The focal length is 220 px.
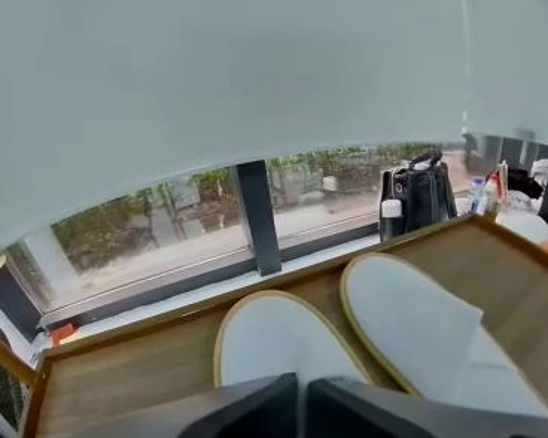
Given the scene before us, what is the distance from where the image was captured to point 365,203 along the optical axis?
1.02 metres

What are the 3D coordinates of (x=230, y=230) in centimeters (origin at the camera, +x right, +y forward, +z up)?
(-17.8, 91.5, -4.3)

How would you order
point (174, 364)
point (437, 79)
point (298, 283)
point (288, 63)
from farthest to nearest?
point (437, 79)
point (288, 63)
point (298, 283)
point (174, 364)

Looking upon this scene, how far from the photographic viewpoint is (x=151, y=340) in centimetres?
19.7

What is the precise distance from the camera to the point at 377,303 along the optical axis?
0.18m

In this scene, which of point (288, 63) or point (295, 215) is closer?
point (288, 63)

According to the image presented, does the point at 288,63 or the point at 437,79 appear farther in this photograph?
the point at 437,79

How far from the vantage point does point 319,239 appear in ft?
2.67

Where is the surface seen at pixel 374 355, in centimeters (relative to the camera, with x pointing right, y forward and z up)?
(8.0, 14.6, -10.7)

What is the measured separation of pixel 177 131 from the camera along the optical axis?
0.47m

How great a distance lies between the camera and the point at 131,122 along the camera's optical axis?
1.439 feet

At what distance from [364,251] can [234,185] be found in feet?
1.48

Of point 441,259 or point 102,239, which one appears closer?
point 441,259

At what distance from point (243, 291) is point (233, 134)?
395 mm

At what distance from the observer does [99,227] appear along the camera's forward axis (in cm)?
74.3

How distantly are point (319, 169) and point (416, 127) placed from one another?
43.6 centimetres

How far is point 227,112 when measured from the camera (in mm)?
493

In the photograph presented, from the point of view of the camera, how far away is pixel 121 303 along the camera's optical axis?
2.177 ft

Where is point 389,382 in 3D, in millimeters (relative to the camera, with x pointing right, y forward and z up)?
(87, 128, -122)

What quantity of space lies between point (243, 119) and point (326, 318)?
46.4 centimetres

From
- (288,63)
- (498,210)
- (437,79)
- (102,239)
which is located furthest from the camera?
(102,239)

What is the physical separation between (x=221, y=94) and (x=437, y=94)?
692mm

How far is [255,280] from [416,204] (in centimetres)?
57.9
